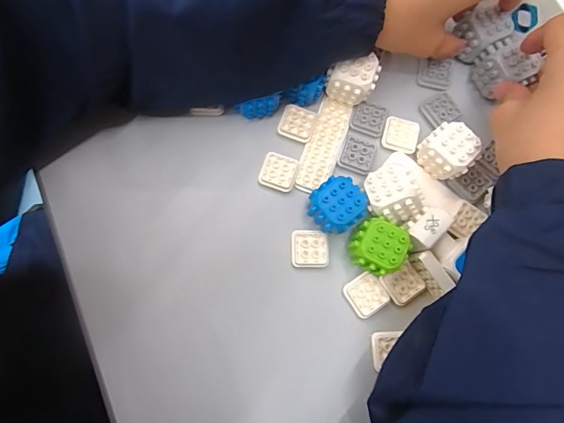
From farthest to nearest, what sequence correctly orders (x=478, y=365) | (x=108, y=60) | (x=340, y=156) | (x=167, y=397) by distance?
(x=340, y=156) → (x=167, y=397) → (x=108, y=60) → (x=478, y=365)

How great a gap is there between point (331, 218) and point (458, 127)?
0.384 feet

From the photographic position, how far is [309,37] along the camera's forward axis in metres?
0.221

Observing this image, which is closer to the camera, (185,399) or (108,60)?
(108,60)

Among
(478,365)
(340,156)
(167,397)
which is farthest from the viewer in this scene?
(340,156)

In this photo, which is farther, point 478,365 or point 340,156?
point 340,156

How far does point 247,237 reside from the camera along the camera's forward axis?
0.903 ft

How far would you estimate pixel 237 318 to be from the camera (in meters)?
0.266

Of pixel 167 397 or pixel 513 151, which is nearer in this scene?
pixel 513 151

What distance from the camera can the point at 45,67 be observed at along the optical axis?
0.652ft

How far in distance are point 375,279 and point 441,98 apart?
16.2 centimetres

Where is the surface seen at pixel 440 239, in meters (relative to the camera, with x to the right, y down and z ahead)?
(0.112, 0.020, 0.261)

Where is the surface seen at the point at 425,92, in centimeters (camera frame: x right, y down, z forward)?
(12.1, -10.1, 31.1)

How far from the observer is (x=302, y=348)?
26.6cm

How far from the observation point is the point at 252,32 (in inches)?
8.23

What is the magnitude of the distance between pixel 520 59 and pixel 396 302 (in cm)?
20.9

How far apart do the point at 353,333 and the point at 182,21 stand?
23.4 centimetres

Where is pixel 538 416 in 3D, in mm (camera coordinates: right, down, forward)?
(108, 87, 157)

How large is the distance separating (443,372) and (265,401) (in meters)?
0.132

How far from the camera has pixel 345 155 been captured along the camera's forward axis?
0.286 m

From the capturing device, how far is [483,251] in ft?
0.616

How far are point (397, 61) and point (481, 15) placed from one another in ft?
0.217

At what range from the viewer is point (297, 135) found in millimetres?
287
